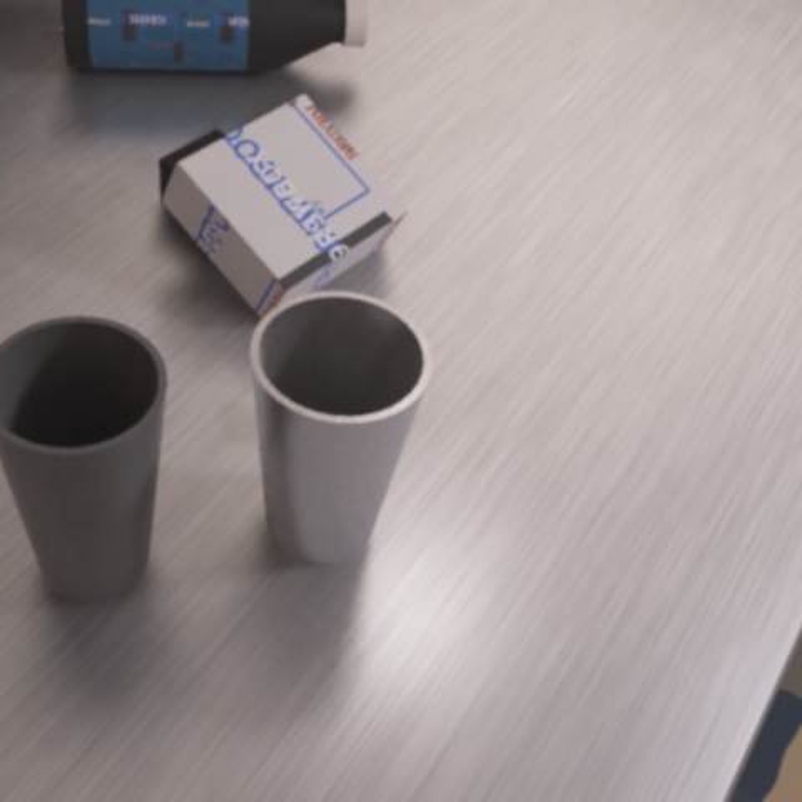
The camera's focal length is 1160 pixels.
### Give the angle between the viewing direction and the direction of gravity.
Around 42 deg.

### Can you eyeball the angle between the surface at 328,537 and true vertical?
Around 6 deg.

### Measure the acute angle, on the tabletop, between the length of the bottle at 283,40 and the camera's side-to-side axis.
Around 7 deg.

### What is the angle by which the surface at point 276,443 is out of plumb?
Around 6 deg.

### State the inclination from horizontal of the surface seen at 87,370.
Around 85 deg.

